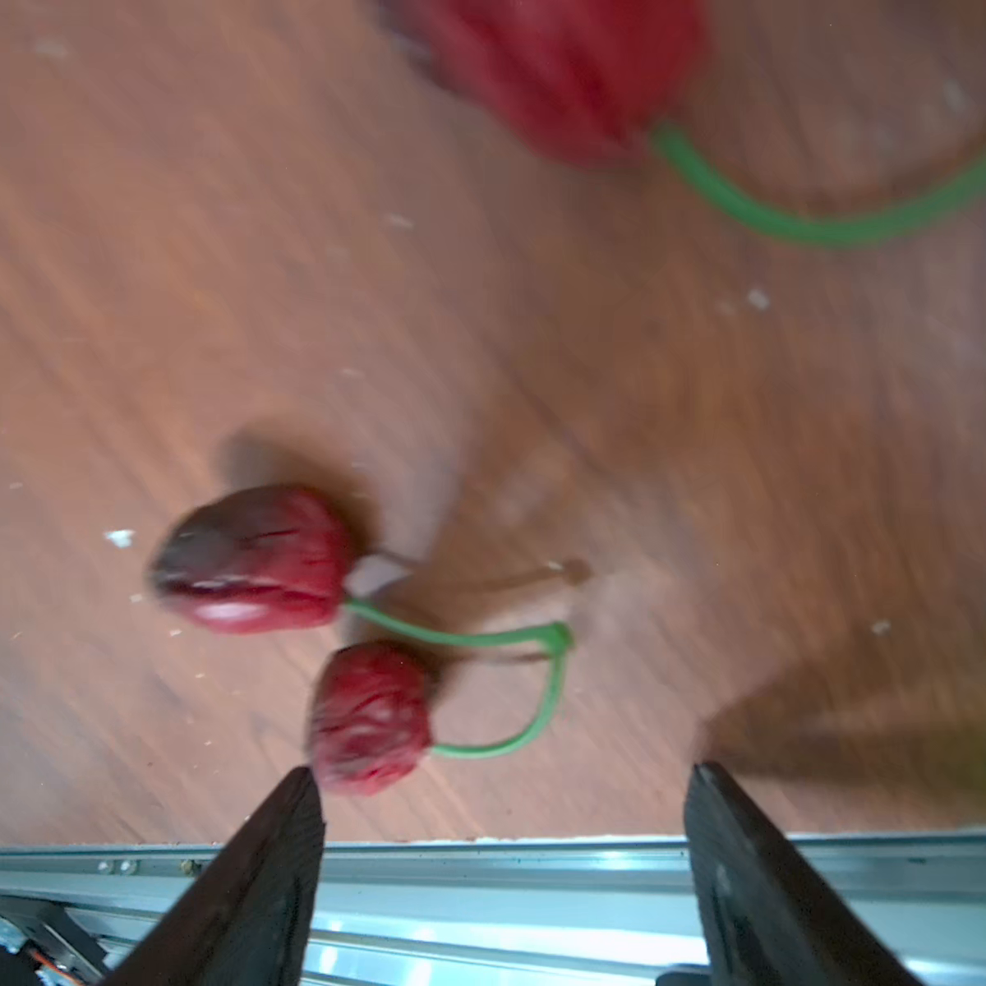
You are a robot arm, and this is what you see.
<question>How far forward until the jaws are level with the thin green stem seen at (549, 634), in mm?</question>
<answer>15 millimeters.</answer>
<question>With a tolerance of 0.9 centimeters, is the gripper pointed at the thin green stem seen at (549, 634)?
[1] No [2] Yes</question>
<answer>[1]</answer>
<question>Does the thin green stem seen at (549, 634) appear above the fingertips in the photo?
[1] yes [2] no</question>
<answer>[1]</answer>
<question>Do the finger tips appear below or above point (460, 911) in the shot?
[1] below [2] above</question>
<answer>[2]</answer>
